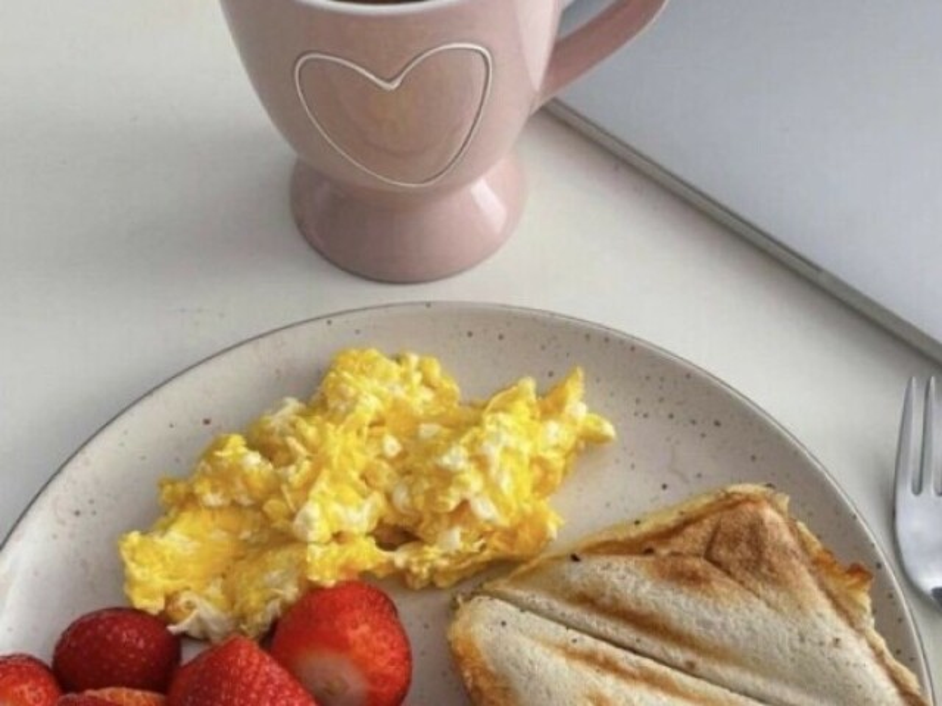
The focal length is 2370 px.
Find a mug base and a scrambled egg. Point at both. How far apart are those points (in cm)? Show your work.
Mug base: at (409, 225), depth ≈ 70.5 cm
Scrambled egg: at (359, 494), depth ≈ 63.4 cm
Offset in the image plane ≈ 7.7 cm
Depth offset = 70.5 - 63.4 = 7.1 cm
Distance = √(offset in the image plane² + depth offset²) = √(7.7² + 7.1²) = 10.5 cm
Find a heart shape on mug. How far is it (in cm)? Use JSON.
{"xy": [399, 111], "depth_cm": 64.2}
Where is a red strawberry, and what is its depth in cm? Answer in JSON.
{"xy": [117, 652], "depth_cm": 62.0}
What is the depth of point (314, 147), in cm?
66.5
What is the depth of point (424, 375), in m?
0.67
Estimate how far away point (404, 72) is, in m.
0.63
